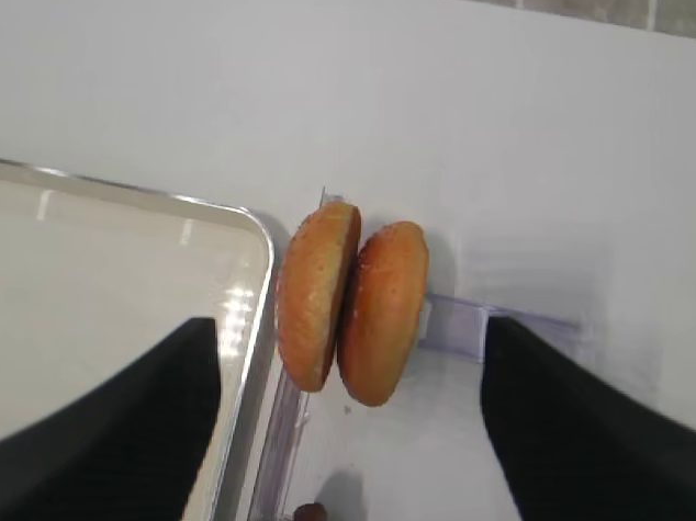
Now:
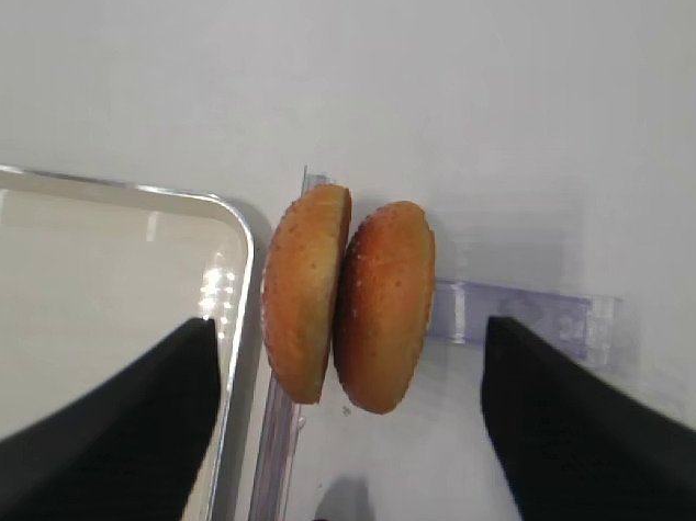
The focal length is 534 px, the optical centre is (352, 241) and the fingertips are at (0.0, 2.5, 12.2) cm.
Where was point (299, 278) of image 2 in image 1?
[307, 278]
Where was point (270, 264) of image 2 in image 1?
[284, 266]
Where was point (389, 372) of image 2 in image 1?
[382, 367]
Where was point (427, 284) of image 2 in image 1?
[419, 292]
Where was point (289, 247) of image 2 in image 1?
[300, 252]
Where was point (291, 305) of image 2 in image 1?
[299, 300]
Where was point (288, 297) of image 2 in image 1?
[297, 294]
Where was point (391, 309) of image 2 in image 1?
[386, 311]
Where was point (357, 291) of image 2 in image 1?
[358, 295]
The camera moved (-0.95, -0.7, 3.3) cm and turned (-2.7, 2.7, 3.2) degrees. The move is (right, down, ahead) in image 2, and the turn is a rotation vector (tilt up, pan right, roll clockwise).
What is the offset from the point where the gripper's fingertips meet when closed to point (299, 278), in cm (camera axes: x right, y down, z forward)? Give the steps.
Same point in image 1: (307, 278)
Lens distortion: small
Without the rotation = (307, 278) rotated by (2.7, -2.7, -3.2) degrees = (283, 256)
Disparity in y = 256 - 278 = -22 px
Pixels from centre = 256 - 241 = 15 px
Depth = (focal length * move down - pixels from centre * move ahead) / disparity = (534 * (-0.7) - 15 * 3.3) / (-22) = (-373.8 - 49.5) / (-22) = -423.3 / (-22) = 19.2 cm
Right of the camera = (x - centre x) * depth / focal length = (299 - 352) * 19.2 / 534 = -1.9 cm
Down from the camera = (y - centre y) * depth / focal length = (278 - 241) * 19.2 / 534 = 1.3 cm
From the fingertips = (right, down, depth) - fingertips = (-1.9, 1.3, 19.2) - (0.0, 2.5, 12.2) = (-1.9, -1.2, 7.0) cm
Would the fingertips close on that exact spot? no
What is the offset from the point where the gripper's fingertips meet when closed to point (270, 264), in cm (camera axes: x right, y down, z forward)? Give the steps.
Same point in image 1: (284, 266)
Lens distortion: small
Without the rotation = (284, 266) rotated by (2.7, -2.7, -3.2) degrees = (259, 245)
Disparity in y = 245 - 264 = -19 px
Pixels from centre = 245 - 241 = 4 px
Depth = (focal length * move down - pixels from centre * move ahead) / disparity = (534 * (-0.7) - 4 * 3.3) / (-19) = (-373.8 - 13.2) / (-19) = -387 / (-19) = 20.4 cm
Right of the camera = (x - centre x) * depth / focal length = (270 - 352) * 20.4 / 534 = -3.1 cm
Down from the camera = (y - centre y) * depth / focal length = (264 - 241) * 20.4 / 534 = 0.9 cm
From the fingertips = (right, down, depth) - fingertips = (-3.1, 0.9, 20.4) - (0.0, 2.5, 12.2) = (-3.1, -1.6, 8.2) cm
Would the fingertips close on that exact spot? no
